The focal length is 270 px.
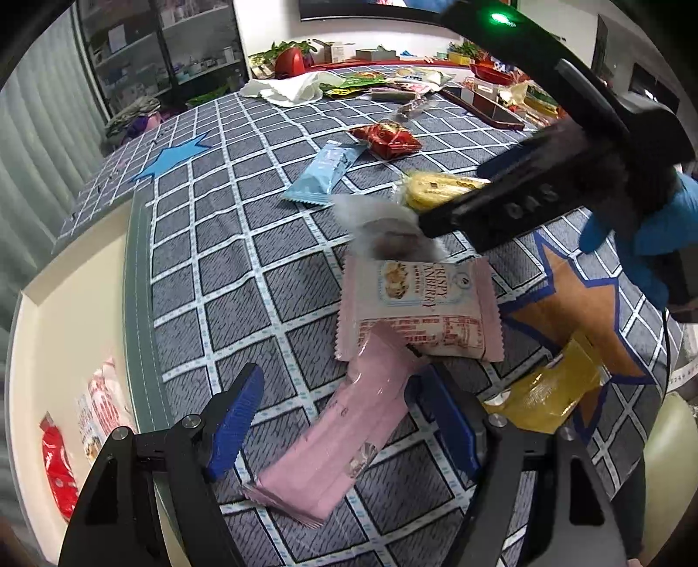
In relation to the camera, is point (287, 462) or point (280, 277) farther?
point (280, 277)

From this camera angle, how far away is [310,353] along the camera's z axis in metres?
0.117

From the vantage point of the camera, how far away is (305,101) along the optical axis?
0.962 ft

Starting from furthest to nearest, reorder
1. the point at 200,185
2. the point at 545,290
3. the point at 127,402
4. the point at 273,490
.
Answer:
the point at 200,185, the point at 545,290, the point at 127,402, the point at 273,490

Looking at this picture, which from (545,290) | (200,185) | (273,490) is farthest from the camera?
(200,185)

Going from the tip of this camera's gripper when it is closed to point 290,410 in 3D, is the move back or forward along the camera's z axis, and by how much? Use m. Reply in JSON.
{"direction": "back", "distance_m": 0.026}

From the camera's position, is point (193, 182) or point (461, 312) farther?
point (193, 182)

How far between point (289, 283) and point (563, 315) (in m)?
0.157

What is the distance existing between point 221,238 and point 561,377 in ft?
0.697

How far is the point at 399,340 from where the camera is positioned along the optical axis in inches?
4.42

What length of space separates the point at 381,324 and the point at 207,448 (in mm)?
83

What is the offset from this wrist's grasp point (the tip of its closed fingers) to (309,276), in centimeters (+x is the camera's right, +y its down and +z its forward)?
(-1.9, -4.6, 0.8)

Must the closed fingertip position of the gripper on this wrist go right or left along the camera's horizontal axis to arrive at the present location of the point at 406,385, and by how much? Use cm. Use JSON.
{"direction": "right", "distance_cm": 2.6}

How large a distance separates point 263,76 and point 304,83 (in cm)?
149.3

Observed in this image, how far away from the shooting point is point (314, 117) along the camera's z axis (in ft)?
0.830

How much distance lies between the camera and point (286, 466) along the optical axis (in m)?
0.085

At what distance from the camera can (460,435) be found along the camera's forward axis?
0.070 meters

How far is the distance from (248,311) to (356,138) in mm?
181

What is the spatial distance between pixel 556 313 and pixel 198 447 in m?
0.176

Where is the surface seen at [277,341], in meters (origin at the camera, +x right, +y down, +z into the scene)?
(-0.032, 0.020, 0.121)

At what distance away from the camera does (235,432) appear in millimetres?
76

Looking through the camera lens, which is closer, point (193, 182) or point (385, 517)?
point (385, 517)

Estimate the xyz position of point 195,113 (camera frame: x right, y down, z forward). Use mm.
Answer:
(-274, -336, 346)

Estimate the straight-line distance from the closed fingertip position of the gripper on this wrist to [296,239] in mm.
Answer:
77

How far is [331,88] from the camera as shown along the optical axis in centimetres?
30.5

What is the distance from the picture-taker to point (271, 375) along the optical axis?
112 millimetres

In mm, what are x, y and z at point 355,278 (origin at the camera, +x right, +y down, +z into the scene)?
(5, -9, 127)
